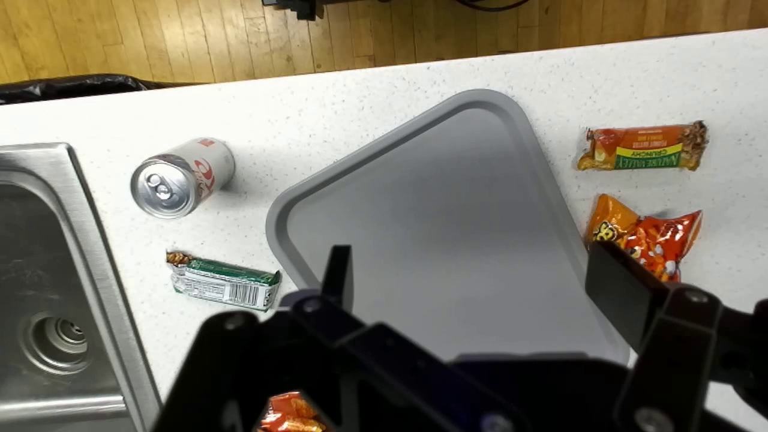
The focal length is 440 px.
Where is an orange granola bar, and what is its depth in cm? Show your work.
Location: (645, 146)
Edge pixels: (588, 145), (705, 145)
Span in pixels = 705 - 588 = 117 px
Physical span ≈ 11.9 cm
Depth = focal length × physical span / span in pixels = 440 × 11.9 / 117 = 44.8 cm
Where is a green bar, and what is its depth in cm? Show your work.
Location: (225, 284)
Edge pixels: (171, 274), (277, 292)
Span in pixels = √((277 - 171)² + (292 - 274)²) = 108 px
Physical span ≈ 12.1 cm
Depth = focal length × physical span / span in pixels = 440 × 12.1 / 108 = 49.3 cm
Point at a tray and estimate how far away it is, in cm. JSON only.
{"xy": [444, 210], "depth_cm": 48.7}
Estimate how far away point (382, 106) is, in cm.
45.3
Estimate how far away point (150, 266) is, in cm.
51.0
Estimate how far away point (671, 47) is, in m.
0.435
